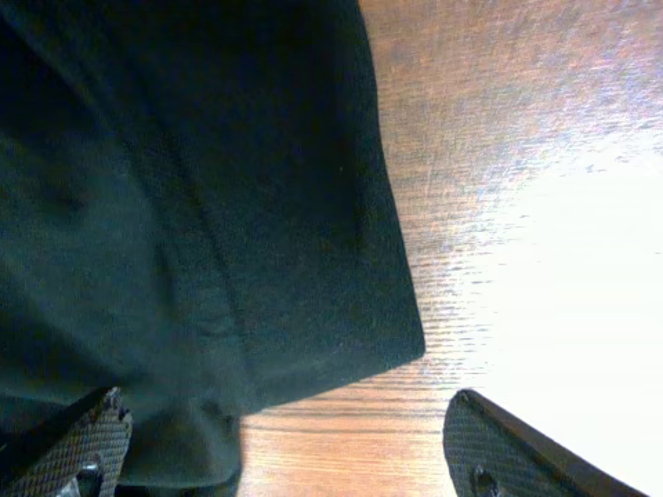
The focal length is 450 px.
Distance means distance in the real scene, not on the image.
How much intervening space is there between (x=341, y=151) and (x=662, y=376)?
130 mm

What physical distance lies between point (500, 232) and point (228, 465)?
16.2cm

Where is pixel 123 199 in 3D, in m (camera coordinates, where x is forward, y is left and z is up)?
(0.131, 0.064, 0.015)

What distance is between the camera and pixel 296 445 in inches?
7.98

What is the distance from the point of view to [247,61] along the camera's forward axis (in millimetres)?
113

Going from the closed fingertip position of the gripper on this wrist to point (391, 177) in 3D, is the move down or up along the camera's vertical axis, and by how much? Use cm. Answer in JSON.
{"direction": "up", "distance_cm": 5.5}

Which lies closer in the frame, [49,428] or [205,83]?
[49,428]

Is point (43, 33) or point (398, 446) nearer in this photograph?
point (43, 33)

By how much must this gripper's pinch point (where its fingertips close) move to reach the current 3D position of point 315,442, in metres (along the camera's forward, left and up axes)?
(0.105, -0.003, -0.052)

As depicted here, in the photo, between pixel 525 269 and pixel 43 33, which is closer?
pixel 43 33

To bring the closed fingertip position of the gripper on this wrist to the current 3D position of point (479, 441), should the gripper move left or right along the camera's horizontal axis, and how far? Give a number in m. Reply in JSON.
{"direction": "right", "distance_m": 0.036}

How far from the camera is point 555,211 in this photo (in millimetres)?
134

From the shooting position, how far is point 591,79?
116 mm

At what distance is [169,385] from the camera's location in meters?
0.169

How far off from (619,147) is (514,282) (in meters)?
0.047

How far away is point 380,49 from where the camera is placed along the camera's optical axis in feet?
0.384

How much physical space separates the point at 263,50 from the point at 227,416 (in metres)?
0.143

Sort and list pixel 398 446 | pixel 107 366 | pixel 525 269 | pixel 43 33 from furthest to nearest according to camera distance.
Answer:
pixel 398 446
pixel 107 366
pixel 525 269
pixel 43 33

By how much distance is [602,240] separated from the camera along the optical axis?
5.38 inches

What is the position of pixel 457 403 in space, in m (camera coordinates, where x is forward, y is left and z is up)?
(0.093, -0.025, -0.031)

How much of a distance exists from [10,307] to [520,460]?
0.174m

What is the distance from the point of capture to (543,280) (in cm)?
14.5

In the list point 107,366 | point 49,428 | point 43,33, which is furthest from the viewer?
point 107,366

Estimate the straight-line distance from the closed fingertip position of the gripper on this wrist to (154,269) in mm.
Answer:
72

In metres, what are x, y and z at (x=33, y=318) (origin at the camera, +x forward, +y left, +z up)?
(0.159, 0.113, -0.027)

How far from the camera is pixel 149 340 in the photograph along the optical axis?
0.512 feet

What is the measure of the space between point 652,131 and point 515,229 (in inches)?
1.56
